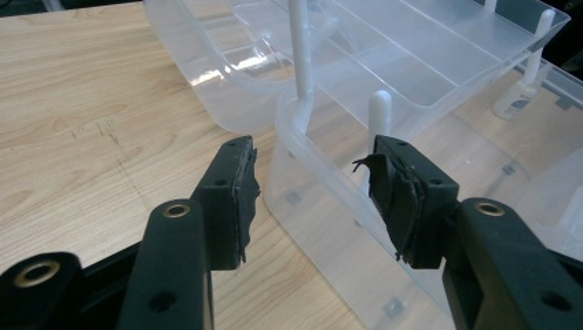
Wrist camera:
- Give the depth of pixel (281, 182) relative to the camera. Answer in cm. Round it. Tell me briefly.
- Seen from the camera, pixel (281, 182) lies at a depth of 24 cm.
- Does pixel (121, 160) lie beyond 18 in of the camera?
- Nope
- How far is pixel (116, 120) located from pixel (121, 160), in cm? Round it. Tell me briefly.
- In the real scene, pixel (116, 120) and pixel (121, 160) are separated by 5 cm, point to point.
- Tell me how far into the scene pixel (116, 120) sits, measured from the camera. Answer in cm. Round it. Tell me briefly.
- From where the picture was taken, pixel (116, 120) is about 28 cm away.
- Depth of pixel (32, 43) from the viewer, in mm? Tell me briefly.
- The distance from the camera to pixel (32, 43) is 318 mm.
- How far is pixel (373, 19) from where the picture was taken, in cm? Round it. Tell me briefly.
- From where the picture was taken, pixel (373, 19) is about 26 cm away.
